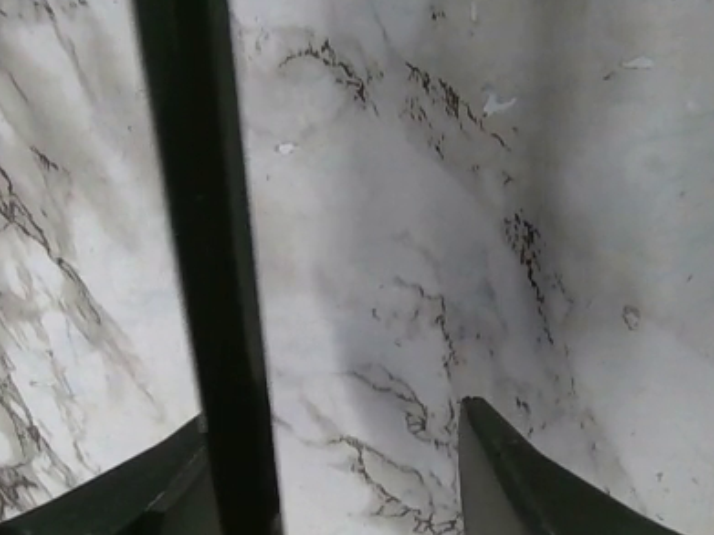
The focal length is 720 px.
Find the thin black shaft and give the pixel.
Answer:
(212, 243)

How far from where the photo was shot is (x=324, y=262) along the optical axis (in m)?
0.167

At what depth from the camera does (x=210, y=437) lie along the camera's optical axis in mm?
110

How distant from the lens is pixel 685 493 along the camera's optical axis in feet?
0.533

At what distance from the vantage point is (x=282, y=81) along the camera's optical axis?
0.486 feet

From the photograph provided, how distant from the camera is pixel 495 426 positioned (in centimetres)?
11.8

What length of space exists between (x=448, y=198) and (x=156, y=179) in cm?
7.1

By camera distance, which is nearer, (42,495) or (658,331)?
(658,331)

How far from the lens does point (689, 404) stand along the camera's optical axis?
150mm

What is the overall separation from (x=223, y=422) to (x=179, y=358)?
88 millimetres

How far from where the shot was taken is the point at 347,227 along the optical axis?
0.160 m

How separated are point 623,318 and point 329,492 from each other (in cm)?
10.5

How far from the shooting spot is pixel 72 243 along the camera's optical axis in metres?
0.194

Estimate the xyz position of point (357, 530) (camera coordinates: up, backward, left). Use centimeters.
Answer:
(-8.0, -21.2, 0.0)

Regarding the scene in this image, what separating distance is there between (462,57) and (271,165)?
0.161ft

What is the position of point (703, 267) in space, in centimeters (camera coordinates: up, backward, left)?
(0.0, -13.5, -6.7)

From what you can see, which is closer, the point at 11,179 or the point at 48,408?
the point at 11,179

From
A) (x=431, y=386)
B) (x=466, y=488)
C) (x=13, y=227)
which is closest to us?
(x=466, y=488)
